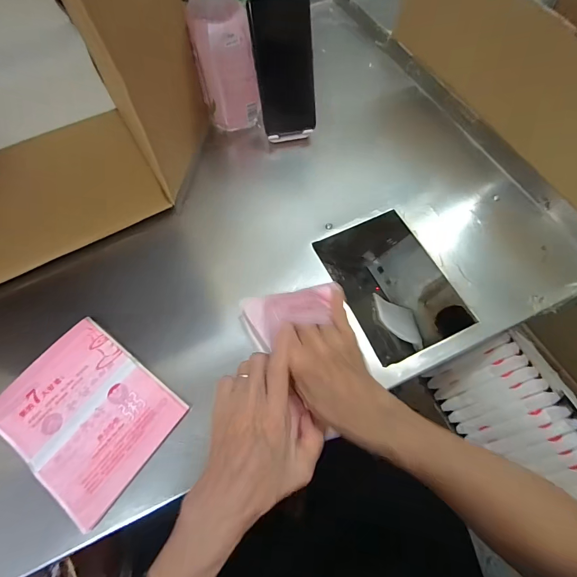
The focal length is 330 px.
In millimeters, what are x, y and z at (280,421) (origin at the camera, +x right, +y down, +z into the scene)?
(-7, 110, 285)

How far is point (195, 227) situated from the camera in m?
0.499

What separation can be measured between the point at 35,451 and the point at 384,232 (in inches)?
20.89

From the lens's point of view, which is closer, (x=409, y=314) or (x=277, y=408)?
(x=277, y=408)

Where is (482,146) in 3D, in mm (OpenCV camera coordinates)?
(280, -206, 468)

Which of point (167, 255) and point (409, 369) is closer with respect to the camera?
point (409, 369)

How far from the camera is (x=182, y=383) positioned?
1.815 feet

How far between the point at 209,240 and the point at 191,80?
22.2cm

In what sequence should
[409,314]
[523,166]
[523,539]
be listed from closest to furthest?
1. [523,539]
2. [523,166]
3. [409,314]

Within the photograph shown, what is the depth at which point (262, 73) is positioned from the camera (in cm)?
42.5

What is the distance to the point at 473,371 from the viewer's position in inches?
16.62

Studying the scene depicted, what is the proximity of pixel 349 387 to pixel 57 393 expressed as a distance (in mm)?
293

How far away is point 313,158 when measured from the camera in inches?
19.91

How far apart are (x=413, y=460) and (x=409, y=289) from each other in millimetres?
305

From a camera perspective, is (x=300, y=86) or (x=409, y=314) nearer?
(x=300, y=86)

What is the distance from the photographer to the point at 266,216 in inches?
20.86

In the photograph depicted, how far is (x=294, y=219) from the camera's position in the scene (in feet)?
1.754

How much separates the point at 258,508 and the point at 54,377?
245mm

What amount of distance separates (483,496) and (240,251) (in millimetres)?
419

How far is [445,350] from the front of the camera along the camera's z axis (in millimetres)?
370

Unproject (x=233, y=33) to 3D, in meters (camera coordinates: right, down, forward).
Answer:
(-0.068, -0.314, 0.388)

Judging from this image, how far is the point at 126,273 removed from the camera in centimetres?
46.6

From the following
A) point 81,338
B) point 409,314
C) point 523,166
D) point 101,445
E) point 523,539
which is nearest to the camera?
point 523,539
